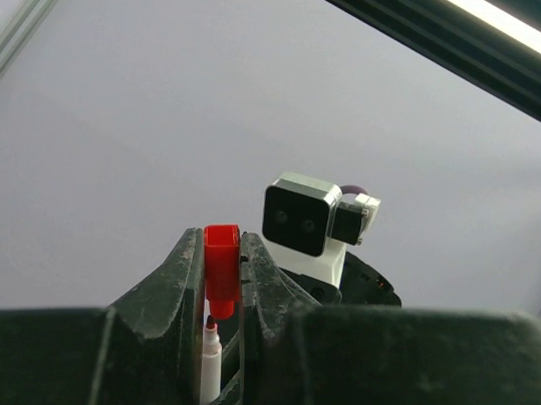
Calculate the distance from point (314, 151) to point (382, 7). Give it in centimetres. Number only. 222.9
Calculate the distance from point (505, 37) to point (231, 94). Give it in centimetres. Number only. 221.9
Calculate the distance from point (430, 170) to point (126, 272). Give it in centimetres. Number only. 53.6
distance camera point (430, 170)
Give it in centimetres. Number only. 75.8
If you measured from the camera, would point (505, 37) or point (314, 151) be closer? point (314, 151)
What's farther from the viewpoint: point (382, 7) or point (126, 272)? point (382, 7)
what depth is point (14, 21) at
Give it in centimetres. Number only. 69.5
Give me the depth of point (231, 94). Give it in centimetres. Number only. 73.9
